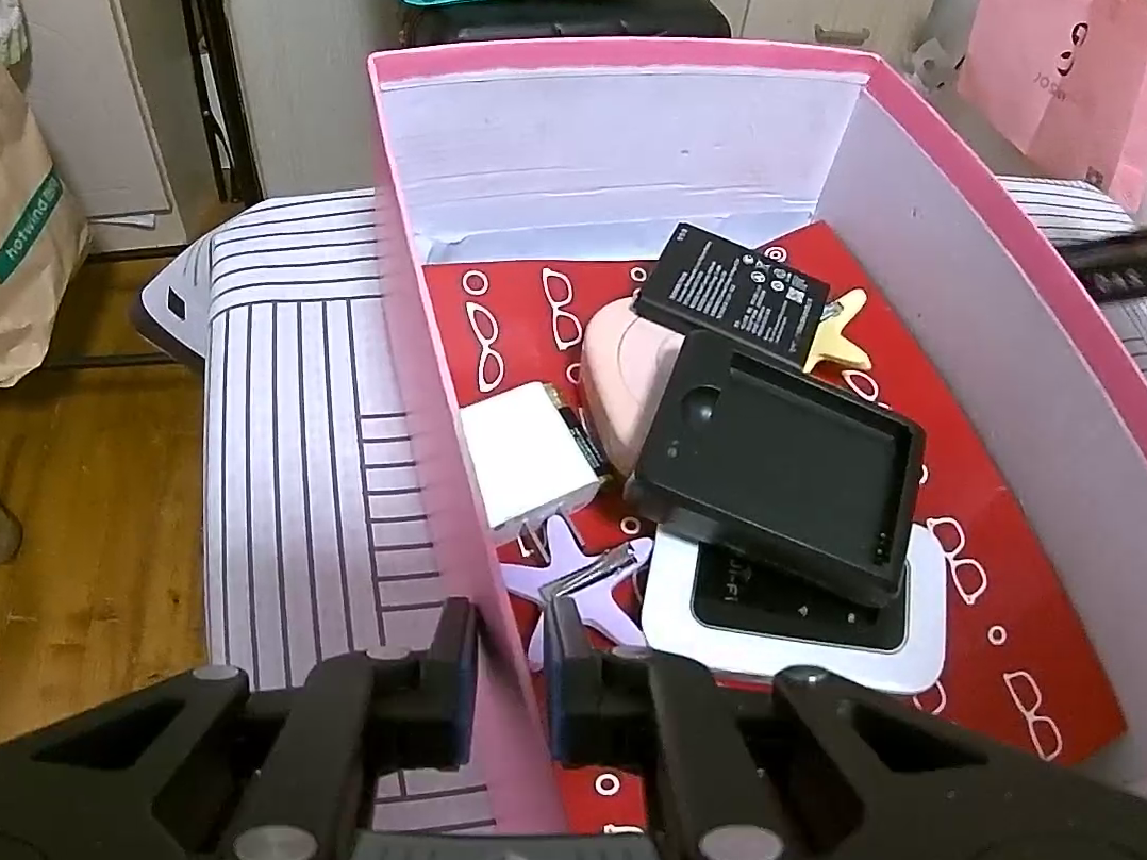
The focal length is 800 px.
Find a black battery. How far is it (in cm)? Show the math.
Location: (731, 285)
Opposite edges: (654, 266), (817, 329)
Apparent size = √((817 − 654)² + (329 − 266)²) = 175 px
Physical size ≈ 6.4 cm
Depth = focal length × physical size ÷ apparent size = 800 × 6.4 ÷ 175 = 29.3 cm
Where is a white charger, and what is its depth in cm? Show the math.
Location: (530, 456)
Opposite edges: (504, 393), (551, 515)
Apparent size = √((551 − 504)² + (515 − 393)²) = 131 px
Physical size ≈ 4.4 cm
Depth = focal length × physical size ÷ apparent size = 800 × 4.4 ÷ 131 = 26.9 cm
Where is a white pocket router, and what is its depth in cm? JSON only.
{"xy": [800, 638], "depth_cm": 22.2}
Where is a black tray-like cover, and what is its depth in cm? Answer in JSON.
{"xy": [786, 467], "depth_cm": 23.4}
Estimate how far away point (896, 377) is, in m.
0.283
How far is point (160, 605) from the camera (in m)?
0.932
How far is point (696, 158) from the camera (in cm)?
30.4
